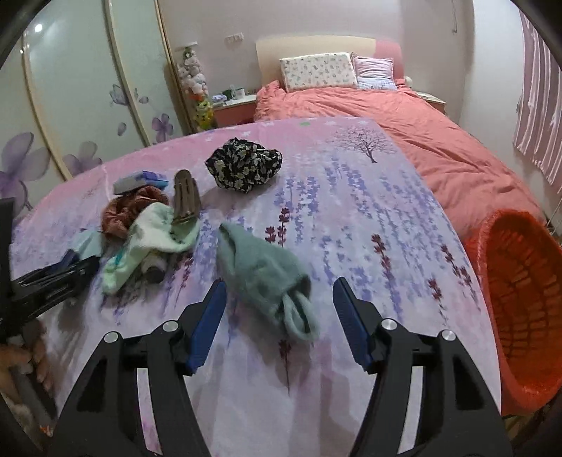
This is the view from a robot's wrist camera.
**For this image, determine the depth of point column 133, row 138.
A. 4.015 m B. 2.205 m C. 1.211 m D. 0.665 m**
C

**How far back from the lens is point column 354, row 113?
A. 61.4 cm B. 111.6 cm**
B

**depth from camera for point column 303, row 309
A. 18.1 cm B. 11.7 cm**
B

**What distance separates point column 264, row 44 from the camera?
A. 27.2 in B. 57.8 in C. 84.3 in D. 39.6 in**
B

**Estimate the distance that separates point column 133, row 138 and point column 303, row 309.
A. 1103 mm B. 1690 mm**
B

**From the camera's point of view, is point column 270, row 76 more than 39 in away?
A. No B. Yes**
B

